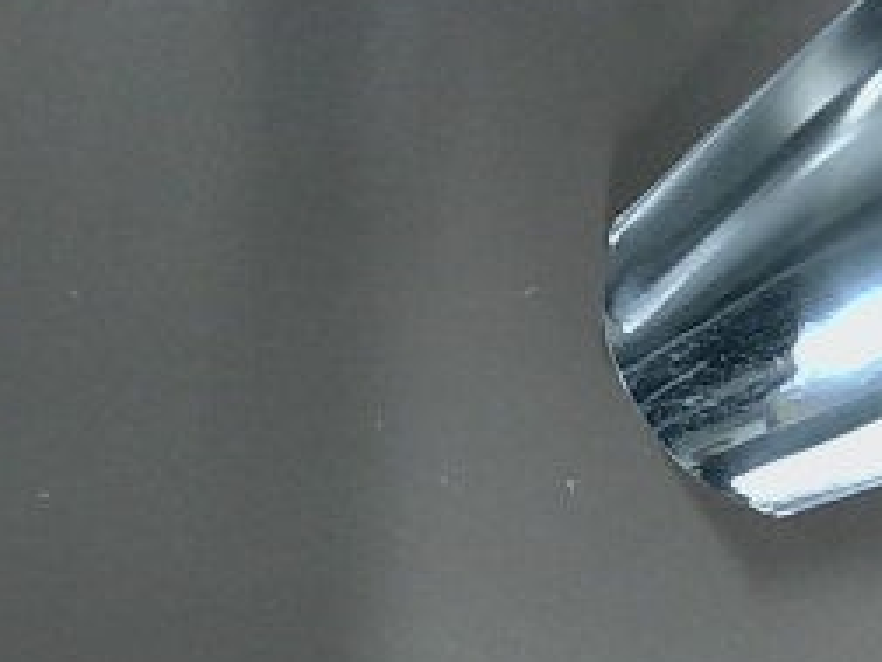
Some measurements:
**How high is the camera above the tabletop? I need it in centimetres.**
35.5

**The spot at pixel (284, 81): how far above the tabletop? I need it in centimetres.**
0.0

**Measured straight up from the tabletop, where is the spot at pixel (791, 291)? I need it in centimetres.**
1.7

